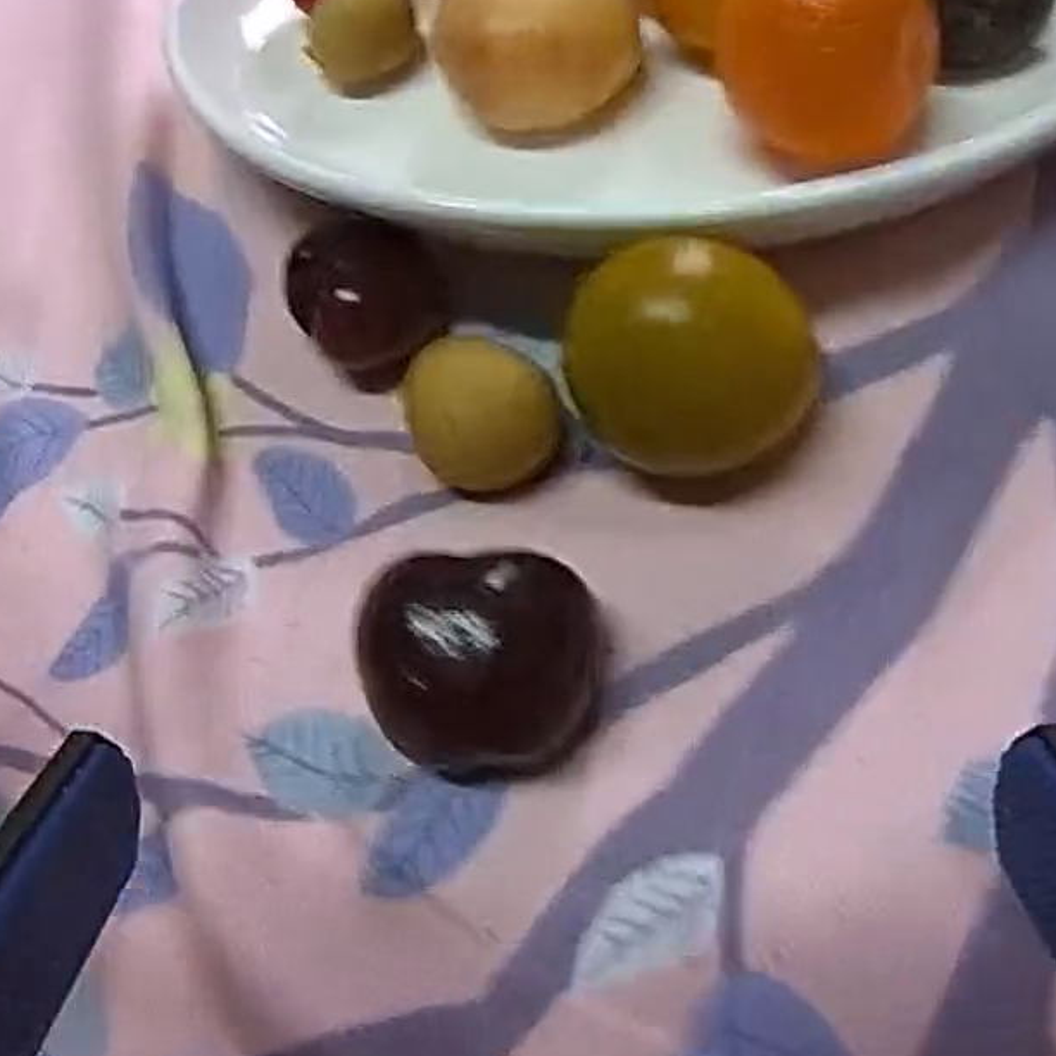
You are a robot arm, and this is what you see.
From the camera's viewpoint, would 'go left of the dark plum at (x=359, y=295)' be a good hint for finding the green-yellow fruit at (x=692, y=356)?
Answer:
No
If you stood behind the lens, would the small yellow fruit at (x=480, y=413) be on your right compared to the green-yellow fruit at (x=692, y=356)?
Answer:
No
